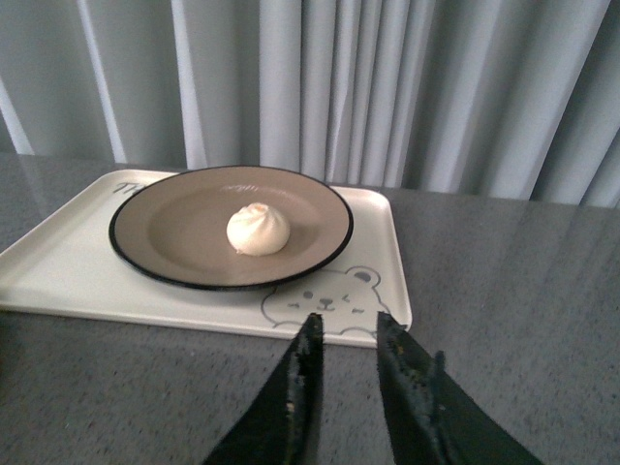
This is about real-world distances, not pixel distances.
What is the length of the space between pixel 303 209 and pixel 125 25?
1.105 feet

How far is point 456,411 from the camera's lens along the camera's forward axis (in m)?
0.065

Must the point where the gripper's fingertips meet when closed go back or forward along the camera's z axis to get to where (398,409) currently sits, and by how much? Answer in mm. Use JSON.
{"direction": "back", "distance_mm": 21}

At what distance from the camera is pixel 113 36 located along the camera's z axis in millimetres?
485

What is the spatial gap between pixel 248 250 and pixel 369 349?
0.140 m

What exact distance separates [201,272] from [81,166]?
0.411 metres

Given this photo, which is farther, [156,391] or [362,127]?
[362,127]

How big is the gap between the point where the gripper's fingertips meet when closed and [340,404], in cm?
18.7

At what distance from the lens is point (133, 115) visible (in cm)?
54.3

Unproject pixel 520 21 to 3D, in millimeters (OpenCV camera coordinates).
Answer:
(255, -261, 463)

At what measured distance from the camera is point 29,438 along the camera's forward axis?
0.235 metres

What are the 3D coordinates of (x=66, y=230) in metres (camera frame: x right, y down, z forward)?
(-0.278, -0.008, 0.436)

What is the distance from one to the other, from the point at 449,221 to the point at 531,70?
8.62 inches

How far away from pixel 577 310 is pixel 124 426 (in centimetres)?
39.3

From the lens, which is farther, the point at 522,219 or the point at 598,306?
the point at 522,219

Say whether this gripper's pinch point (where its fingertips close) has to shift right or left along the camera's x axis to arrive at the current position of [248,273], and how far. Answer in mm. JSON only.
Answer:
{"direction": "left", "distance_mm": 64}

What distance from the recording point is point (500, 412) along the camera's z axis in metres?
0.265

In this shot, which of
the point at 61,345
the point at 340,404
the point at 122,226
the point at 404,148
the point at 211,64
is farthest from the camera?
the point at 404,148

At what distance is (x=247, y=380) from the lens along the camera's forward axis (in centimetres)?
27.6

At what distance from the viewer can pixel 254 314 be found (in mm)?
329

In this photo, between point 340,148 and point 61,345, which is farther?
point 340,148

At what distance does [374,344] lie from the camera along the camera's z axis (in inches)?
11.98

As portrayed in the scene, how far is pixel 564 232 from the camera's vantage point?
19.47 inches

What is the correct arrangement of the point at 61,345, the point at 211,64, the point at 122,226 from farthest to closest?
the point at 211,64 → the point at 122,226 → the point at 61,345

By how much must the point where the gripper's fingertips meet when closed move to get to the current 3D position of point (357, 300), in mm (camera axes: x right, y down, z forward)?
(35, 36, 252)

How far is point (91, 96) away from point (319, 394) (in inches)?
24.97

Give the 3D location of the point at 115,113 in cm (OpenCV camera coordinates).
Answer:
(-26.9, -17.1, 52.8)
